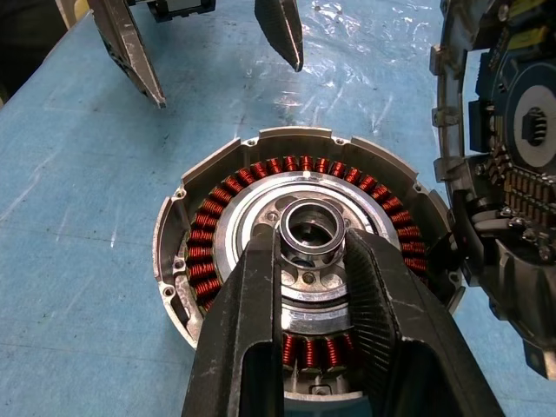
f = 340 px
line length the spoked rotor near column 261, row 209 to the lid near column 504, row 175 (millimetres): 68
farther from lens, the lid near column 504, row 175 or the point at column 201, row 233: point at column 201, row 233
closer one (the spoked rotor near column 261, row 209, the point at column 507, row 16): point at column 507, row 16
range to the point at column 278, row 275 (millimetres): 77
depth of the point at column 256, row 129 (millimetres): 182
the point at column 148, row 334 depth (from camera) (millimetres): 120
